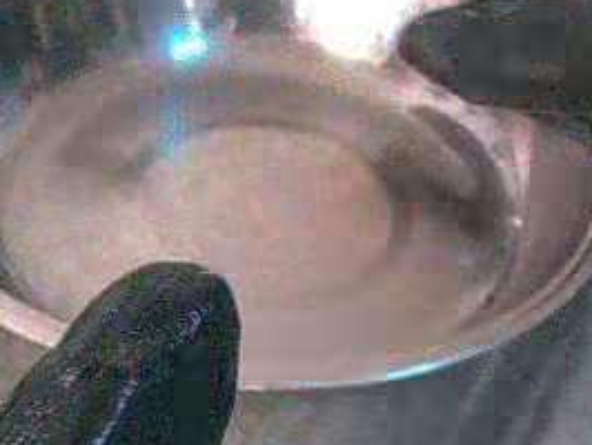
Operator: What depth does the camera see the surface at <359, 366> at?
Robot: 162 mm
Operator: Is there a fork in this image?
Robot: No
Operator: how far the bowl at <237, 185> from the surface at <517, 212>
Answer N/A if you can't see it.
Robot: 72 mm
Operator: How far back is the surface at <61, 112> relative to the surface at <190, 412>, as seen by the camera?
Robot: 158 mm
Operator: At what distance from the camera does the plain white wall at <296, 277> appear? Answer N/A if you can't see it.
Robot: N/A
